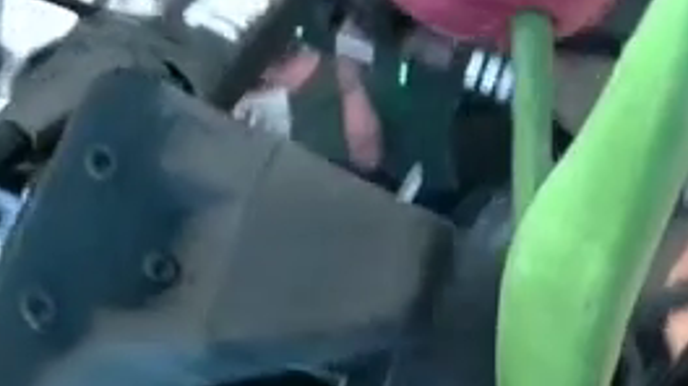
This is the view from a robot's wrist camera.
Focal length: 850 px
Less than 0.1 meters from the camera: is that where the point at x=191, y=53 is?
Options: No | Yes
No

Estimate how far from the lens the point at x=235, y=290 is.
Options: 0.129 meters | 0.092 meters | 0.065 meters
0.129 meters

i need the depth for the point at x=194, y=209
Options: 0.133 meters | 0.090 meters
0.133 meters

the depth at the point at x=212, y=309?
Options: 0.128 meters | 0.082 meters
0.128 meters

